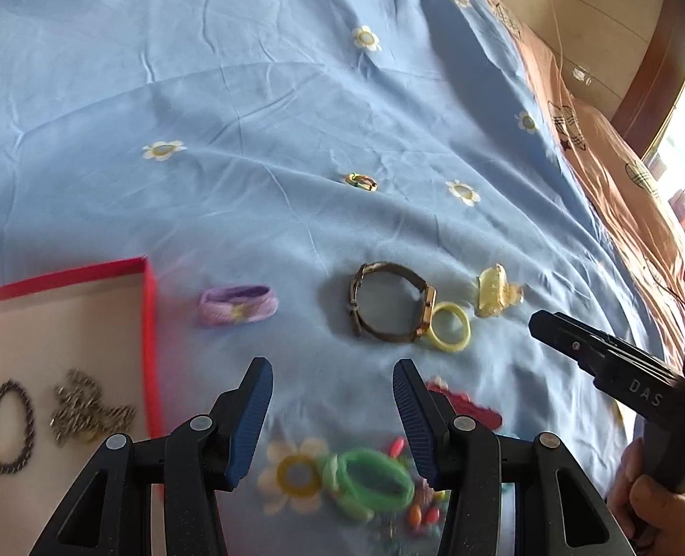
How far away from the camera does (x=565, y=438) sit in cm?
16.3

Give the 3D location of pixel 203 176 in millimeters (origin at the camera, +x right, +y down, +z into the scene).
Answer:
(-121, -91, 235)

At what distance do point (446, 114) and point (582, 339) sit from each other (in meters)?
0.420

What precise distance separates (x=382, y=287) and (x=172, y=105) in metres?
0.306

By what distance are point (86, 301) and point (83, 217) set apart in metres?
0.083

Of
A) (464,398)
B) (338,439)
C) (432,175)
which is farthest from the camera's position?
(432,175)

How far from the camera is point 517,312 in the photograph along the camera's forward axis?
0.237 m

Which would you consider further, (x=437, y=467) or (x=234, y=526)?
(x=234, y=526)

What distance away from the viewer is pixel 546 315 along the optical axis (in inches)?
6.23

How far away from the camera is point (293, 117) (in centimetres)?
31.9

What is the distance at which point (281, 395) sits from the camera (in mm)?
161

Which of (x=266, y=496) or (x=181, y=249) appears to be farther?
(x=181, y=249)

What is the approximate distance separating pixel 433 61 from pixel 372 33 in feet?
0.472

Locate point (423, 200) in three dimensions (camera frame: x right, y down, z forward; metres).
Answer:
(0.083, -0.079, 0.294)

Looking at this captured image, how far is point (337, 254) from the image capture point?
22.1 centimetres

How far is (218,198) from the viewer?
0.226 meters

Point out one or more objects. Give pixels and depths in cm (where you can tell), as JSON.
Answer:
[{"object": "blue sheet", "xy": [249, 114], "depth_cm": 29.7}, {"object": "red box", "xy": [149, 320], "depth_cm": 14.7}, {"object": "chain", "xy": [89, 414]}, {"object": "watch", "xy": [390, 309], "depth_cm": 20.8}, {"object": "yellow ring", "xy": [448, 326]}, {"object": "bracelet", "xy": [10, 428]}]

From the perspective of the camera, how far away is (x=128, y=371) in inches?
5.61
